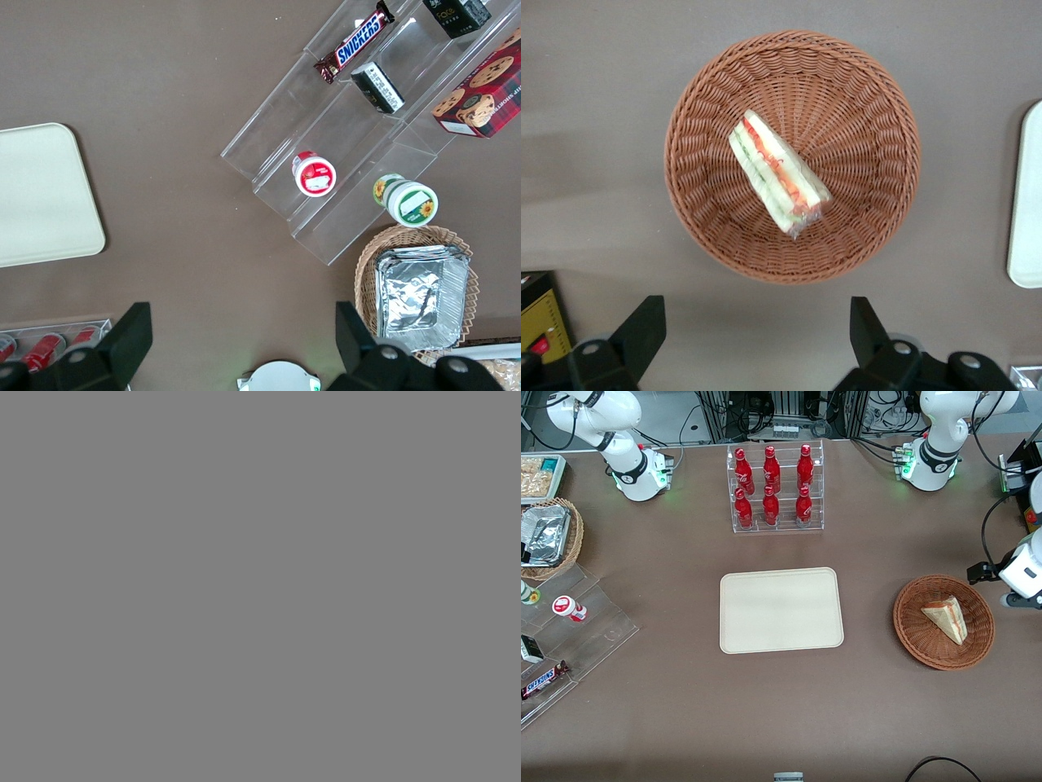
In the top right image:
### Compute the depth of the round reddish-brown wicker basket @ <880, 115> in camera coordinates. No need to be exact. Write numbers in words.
Three hundred sixty-six millimetres.

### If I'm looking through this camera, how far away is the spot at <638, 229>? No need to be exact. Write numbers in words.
Four hundred forty-five millimetres.

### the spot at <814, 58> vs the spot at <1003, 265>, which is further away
The spot at <1003, 265>.

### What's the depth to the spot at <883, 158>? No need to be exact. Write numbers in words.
Three hundred ninety-one millimetres.

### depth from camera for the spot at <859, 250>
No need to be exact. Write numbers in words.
Three hundred ninety-four millimetres.

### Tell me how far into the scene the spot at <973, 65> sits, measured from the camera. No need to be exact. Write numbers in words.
Three hundred seventy-six millimetres.

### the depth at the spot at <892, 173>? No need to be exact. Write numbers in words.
Three hundred seventy-nine millimetres.

